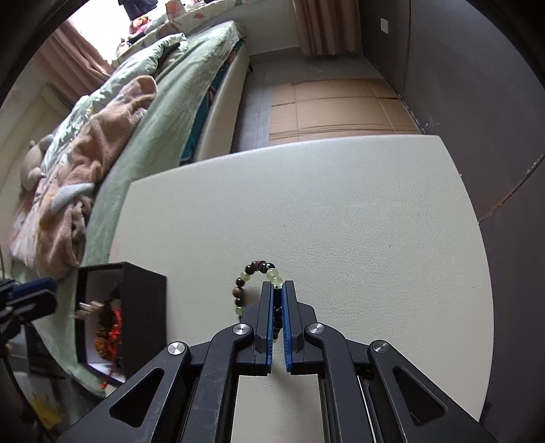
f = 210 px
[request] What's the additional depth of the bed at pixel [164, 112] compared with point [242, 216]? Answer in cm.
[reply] 17.0 centimetres
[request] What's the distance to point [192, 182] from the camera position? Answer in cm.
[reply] 23.3 centimetres
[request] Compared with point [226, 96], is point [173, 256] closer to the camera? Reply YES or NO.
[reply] YES
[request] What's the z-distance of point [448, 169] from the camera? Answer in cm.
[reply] 15.7 centimetres
